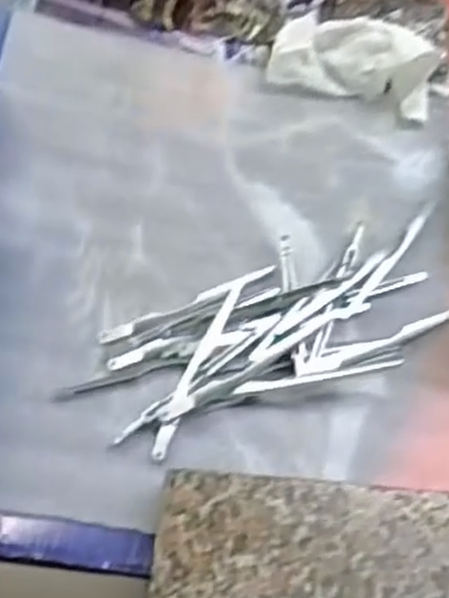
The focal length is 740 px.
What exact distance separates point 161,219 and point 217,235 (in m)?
0.035

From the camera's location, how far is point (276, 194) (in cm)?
44.9

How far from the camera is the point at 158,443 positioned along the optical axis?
358 millimetres

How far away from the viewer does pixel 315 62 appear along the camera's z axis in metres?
0.490

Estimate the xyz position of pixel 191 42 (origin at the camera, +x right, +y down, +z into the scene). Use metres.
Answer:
(-0.023, -0.168, 0.520)

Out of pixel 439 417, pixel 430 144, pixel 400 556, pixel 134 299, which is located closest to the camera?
pixel 400 556

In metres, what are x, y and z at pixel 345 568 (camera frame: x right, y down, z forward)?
(0.051, 0.113, 0.301)

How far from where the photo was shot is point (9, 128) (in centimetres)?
44.9

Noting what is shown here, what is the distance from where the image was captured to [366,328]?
15.60 inches

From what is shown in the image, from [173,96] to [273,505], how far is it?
27.4 centimetres

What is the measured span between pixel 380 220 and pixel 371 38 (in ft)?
0.373

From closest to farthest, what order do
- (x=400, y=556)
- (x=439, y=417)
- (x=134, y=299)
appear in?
1. (x=400, y=556)
2. (x=439, y=417)
3. (x=134, y=299)

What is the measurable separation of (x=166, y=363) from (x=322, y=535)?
4.90 inches

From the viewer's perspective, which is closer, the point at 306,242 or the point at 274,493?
the point at 274,493

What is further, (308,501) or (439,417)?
(439,417)

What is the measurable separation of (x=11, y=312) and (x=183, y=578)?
7.11 inches

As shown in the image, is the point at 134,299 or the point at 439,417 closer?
the point at 439,417

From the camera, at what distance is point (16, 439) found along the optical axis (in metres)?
0.363

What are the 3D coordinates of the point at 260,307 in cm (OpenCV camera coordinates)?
(1.8, 0.5, 39.3)

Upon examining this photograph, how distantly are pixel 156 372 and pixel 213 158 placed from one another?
0.483 ft

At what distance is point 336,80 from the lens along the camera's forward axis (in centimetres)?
48.7

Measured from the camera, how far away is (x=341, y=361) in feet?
1.232

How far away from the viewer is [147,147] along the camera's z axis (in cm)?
46.3
